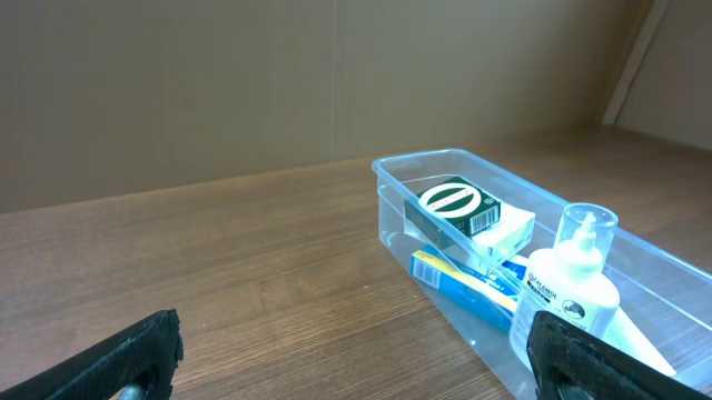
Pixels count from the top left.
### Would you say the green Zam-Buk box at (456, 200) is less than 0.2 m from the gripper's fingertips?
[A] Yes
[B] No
B

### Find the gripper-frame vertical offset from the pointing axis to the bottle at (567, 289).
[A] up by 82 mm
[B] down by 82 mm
B

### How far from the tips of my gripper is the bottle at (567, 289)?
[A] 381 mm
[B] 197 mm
B

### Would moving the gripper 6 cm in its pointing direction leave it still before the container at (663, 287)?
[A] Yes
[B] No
A

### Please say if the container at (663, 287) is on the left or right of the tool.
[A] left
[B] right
B

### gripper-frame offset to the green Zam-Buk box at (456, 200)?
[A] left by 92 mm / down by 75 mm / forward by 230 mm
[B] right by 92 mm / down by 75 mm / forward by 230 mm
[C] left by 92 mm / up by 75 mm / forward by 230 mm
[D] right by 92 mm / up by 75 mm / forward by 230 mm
B

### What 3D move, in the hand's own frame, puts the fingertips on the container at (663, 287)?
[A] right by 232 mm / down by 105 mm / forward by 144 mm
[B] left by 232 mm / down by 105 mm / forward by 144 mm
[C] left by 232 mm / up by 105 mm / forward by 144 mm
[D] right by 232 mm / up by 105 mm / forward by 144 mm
A

